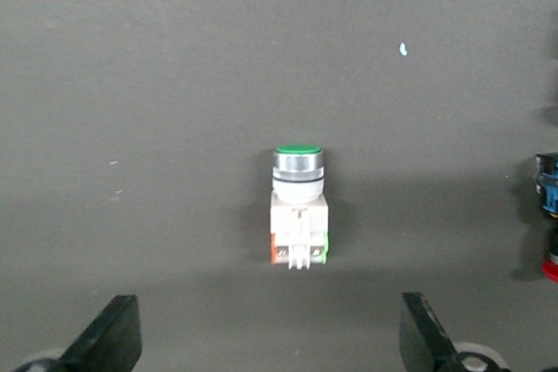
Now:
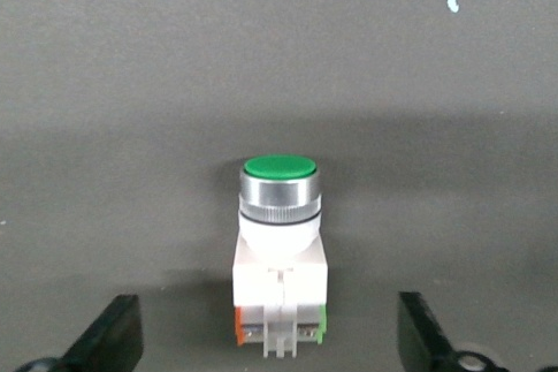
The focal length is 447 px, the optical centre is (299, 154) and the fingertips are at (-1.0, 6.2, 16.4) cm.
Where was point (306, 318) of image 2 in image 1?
[315, 242]
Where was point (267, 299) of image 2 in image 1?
[291, 229]
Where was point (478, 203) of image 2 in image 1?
[427, 179]
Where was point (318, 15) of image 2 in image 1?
[320, 58]
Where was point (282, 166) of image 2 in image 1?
[299, 148]
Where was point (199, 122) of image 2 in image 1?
[246, 124]
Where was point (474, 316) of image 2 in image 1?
[430, 260]
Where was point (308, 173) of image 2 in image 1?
[315, 151]
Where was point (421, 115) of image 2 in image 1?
[387, 119]
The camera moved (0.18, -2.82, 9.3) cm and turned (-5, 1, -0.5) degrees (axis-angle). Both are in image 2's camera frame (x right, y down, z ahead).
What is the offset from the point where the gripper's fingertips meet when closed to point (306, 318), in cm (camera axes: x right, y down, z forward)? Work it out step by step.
In image 1: (315, 242)
Lens distortion: small
Without the rotation = (315, 242) rotated by (5, -1, 0.5) degrees = (306, 202)
Shift in y = 202 - 318 = -116 px
Pixels from centre = 202 - 154 = 48 px
Depth = (focal length * move down - pixels from centre * move ahead) / shift = (447 * (-2.82) - 48 * 9.3) / (-116) = (-1260.54 - 446.4) / (-116) = -1706.94 / (-116) = 14.7 cm
Right of the camera = (x - centre x) * depth / focal length = (306 - 299) * 14.7 / 447 = 0.2 cm
Down from the camera = (y - centre y) * depth / focal length = (318 - 154) * 14.7 / 447 = 5.4 cm
Offset = (right, down, depth) - fingertips = (0.2, 5.4, 14.7) - (-1.0, 6.2, 16.4) = (1.2, -0.8, -1.7) cm
Would closing now pinch that exact spot? yes
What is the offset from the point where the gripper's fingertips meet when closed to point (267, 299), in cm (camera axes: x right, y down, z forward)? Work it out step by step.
In image 1: (291, 229)
Lens distortion: small
Without the rotation = (291, 229) rotated by (5, -1, 0.5) degrees = (283, 189)
Shift in y = 189 - 299 = -110 px
Pixels from centre = 189 - 154 = 35 px
Depth = (focal length * move down - pixels from centre * move ahead) / shift = (447 * (-2.82) - 35 * 9.3) / (-110) = (-1260.54 - 325.5) / (-110) = -1586.04 / (-110) = 14.4 cm
Right of the camera = (x - centre x) * depth / focal length = (267 - 299) * 14.4 / 447 = -1.0 cm
Down from the camera = (y - centre y) * depth / focal length = (299 - 154) * 14.4 / 447 = 4.7 cm
Offset = (right, down, depth) - fingertips = (-1.0, 4.7, 14.4) - (-1.0, 6.2, 16.4) = (0.0, -1.5, -2.0) cm
Would closing now pinch that exact spot? maybe
